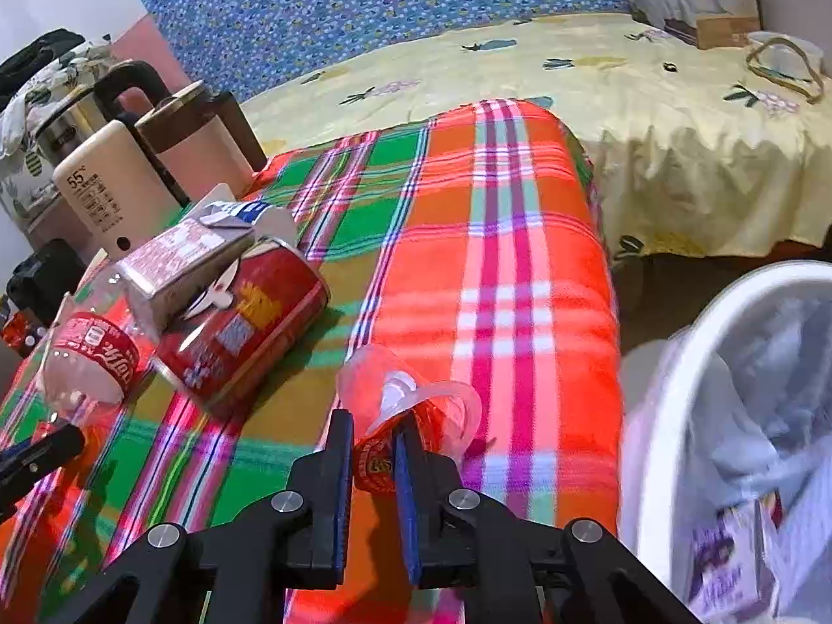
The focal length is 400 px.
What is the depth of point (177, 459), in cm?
18.2
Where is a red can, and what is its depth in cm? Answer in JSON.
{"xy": [219, 352], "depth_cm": 16.6}
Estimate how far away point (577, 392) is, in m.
0.13
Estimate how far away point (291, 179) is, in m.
0.37
